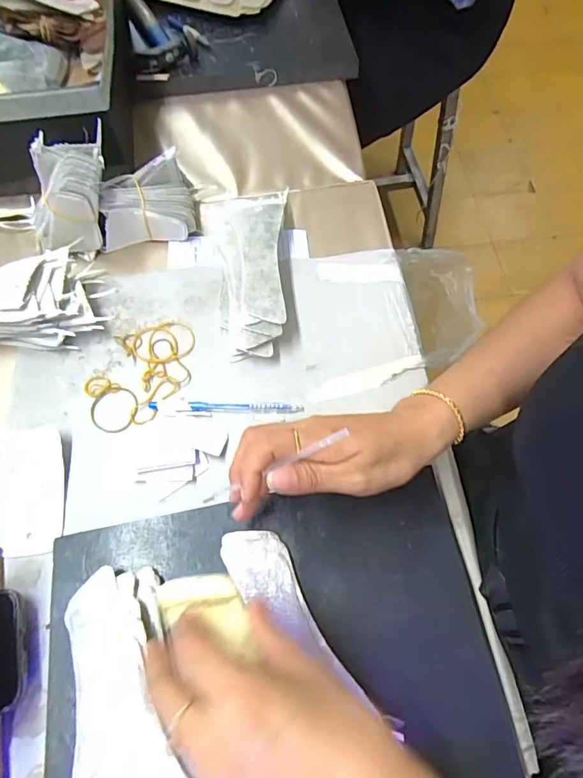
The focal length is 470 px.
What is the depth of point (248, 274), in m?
0.463
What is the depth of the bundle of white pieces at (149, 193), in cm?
50.9
